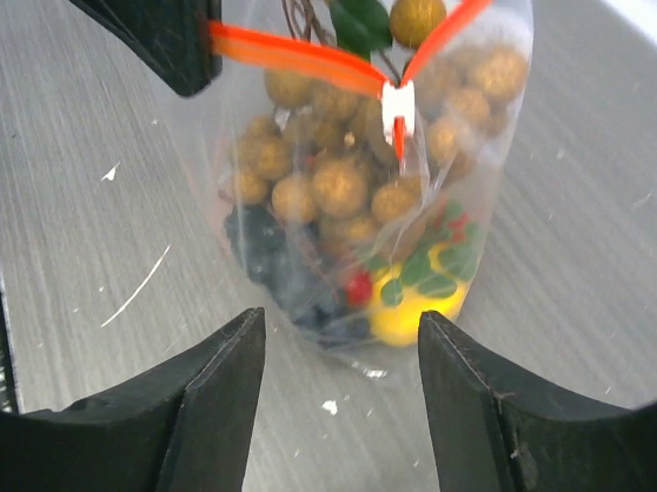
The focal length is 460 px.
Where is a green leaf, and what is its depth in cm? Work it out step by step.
Position in the image: (359, 17)
Edges: (335, 30), (387, 17)
Size in the image = √((387 − 335)² + (30 − 17)²) = 54 px
Actual size ≈ 2.7 cm
Distance = focal length × actual size / size in the image = 460 × 2.7 / 54 = 23.0 cm
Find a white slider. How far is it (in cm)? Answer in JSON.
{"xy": [398, 100], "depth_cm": 14.0}
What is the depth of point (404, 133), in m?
0.144
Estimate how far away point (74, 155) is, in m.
0.415
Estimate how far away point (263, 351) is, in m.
0.148
